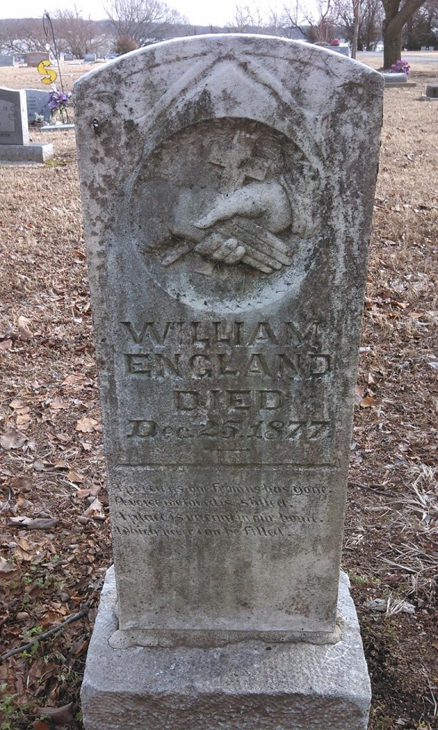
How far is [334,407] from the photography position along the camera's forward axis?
82.1 inches

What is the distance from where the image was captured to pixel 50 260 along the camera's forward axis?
6.70 metres

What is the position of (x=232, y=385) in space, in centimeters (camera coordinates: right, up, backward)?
(4, -7, -206)

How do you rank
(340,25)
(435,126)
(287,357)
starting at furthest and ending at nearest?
(340,25), (435,126), (287,357)

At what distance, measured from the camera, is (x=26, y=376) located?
4.75 m

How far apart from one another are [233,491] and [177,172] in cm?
113

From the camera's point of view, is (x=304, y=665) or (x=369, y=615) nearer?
(x=304, y=665)

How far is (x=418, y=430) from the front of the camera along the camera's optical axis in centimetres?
408

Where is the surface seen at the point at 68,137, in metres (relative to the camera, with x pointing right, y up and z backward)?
(-3.77, 5.70, -15.30)

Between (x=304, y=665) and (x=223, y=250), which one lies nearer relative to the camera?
(x=223, y=250)

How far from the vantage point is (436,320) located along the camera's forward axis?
529 centimetres

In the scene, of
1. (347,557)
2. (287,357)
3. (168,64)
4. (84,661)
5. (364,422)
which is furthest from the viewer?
(364,422)

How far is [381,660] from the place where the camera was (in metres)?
2.64

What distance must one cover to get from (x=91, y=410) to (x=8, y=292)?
2.24 m

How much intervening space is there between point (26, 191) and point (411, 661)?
29.0ft

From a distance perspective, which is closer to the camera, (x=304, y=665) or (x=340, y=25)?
(x=304, y=665)

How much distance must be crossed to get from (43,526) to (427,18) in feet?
193

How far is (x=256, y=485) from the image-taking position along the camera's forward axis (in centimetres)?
222

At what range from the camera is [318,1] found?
3659 centimetres

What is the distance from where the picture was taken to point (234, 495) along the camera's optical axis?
7.35ft

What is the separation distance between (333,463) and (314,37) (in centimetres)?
3892

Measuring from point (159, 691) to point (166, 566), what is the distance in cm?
45

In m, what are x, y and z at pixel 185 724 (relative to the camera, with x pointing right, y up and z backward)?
(-0.13, -1.39, -2.37)
